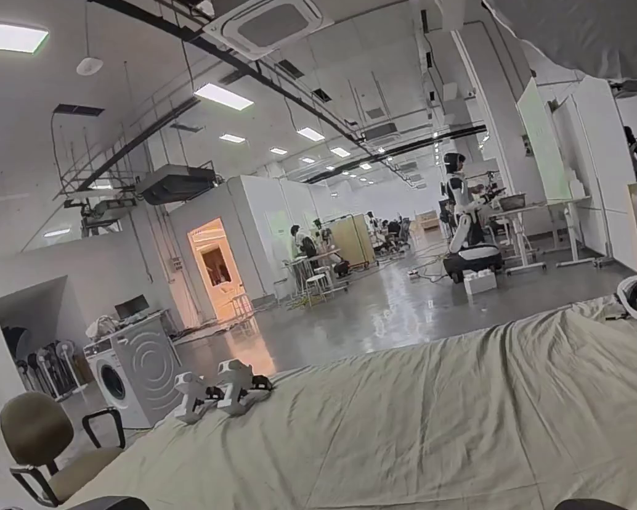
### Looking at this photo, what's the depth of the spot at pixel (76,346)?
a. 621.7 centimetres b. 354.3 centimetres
a

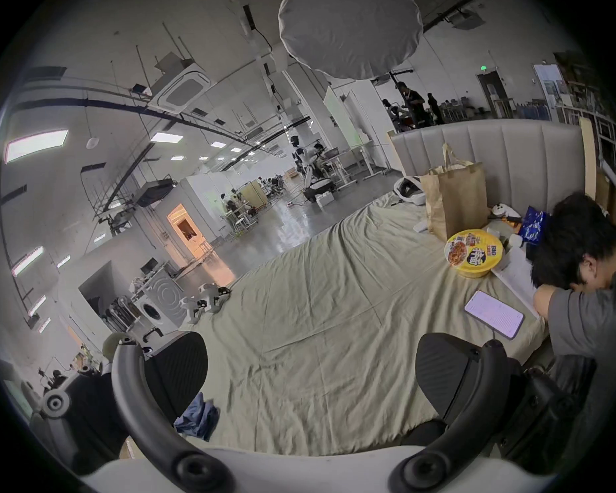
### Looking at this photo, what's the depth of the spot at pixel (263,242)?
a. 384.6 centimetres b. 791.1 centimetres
a

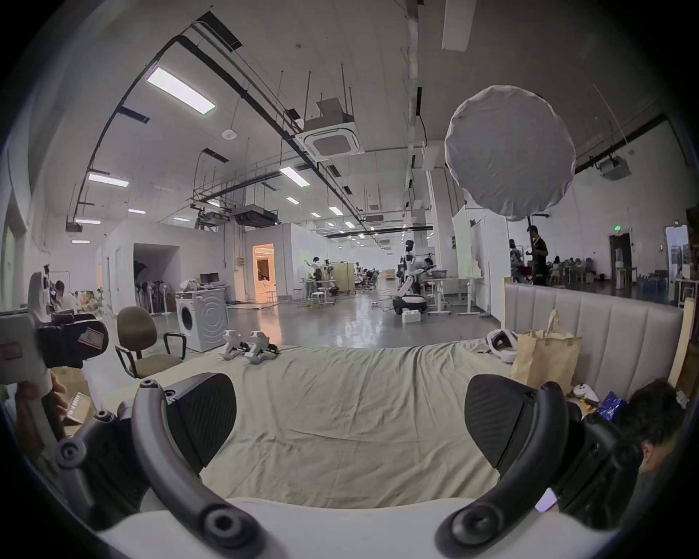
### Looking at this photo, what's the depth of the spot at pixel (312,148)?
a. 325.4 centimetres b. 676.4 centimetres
a

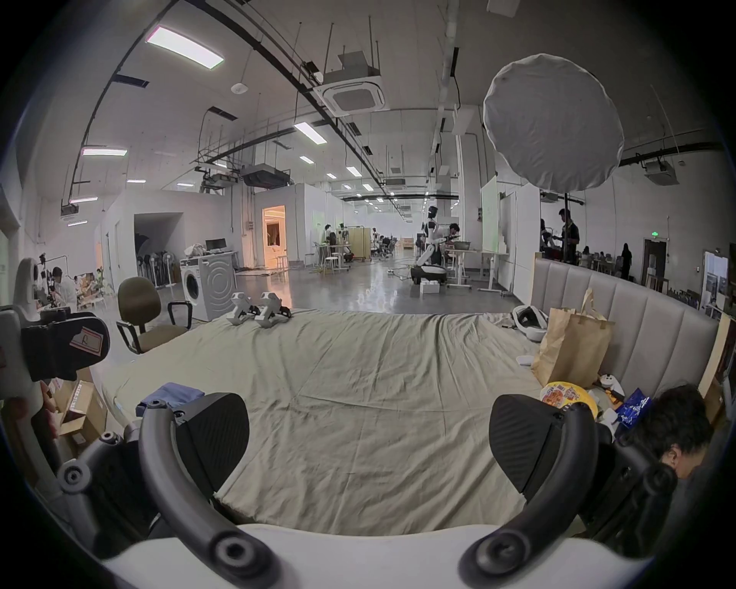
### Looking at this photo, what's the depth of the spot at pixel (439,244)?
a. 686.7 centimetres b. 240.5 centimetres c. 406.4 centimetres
c

